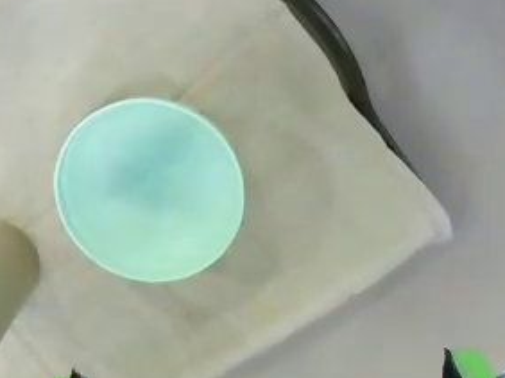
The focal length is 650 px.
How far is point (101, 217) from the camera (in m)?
0.387
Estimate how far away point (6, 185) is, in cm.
43.7
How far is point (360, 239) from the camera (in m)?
0.414
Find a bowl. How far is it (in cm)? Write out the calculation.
Pixel: (147, 187)
Edge pixels: (54, 189), (244, 189)
Span in pixels = 244 − 54 = 190 px
True span ≈ 11.5 cm
Depth = focal length × true span ÷ span in pixels = 650 × 11.5 ÷ 190 = 39.3 cm
